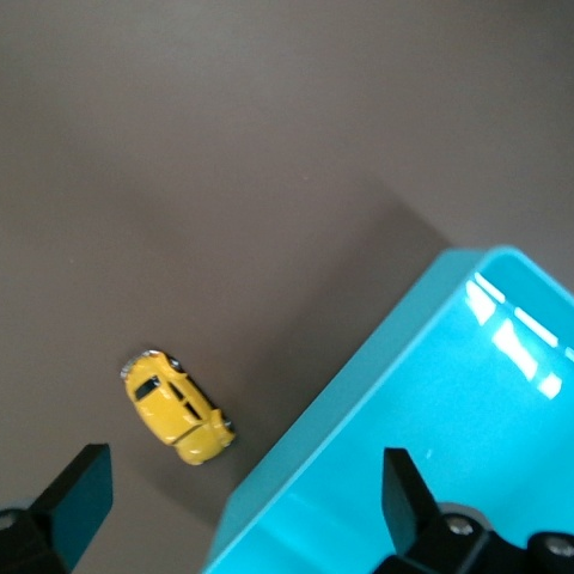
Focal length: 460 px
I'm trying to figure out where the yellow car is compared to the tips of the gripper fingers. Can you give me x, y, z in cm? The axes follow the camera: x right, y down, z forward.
-7.7, 3.4, 20.7
